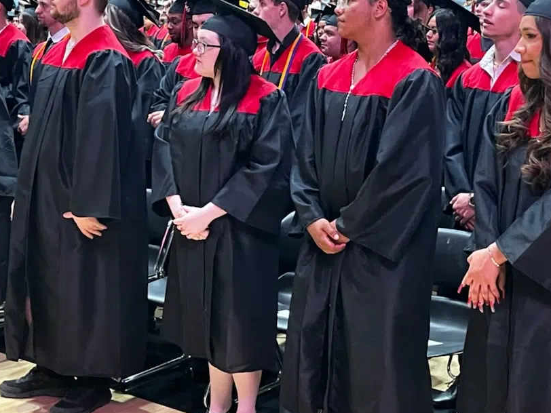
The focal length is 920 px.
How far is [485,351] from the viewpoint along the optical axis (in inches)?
121

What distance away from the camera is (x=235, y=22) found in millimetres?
3798

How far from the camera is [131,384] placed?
462 centimetres

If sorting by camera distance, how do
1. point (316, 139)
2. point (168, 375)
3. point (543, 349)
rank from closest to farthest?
point (543, 349) < point (316, 139) < point (168, 375)

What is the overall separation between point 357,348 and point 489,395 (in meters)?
0.51

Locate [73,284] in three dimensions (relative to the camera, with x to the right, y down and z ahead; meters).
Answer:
(-0.91, 0.35, 4.13)

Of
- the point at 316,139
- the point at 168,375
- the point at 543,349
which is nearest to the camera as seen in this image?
the point at 543,349

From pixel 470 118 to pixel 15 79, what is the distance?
3225 millimetres

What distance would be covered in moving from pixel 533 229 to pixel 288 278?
1.78 meters

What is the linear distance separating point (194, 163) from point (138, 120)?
0.56m

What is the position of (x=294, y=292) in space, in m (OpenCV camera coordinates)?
(0.07, 0.33, 3.55)

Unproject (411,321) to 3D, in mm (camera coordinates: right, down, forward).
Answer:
(485, 411, 3333)

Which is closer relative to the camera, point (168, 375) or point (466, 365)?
point (466, 365)

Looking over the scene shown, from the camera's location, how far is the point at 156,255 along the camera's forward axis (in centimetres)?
513

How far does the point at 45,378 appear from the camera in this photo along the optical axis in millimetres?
4462

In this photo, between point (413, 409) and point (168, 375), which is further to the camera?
point (168, 375)

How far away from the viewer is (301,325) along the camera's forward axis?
3481 mm

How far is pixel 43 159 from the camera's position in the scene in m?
4.12

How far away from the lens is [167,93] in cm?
548

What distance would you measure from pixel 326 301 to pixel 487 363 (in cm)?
64

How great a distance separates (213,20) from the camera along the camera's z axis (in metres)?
3.81

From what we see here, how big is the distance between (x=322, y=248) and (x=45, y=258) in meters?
1.50

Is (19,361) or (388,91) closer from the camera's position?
(388,91)
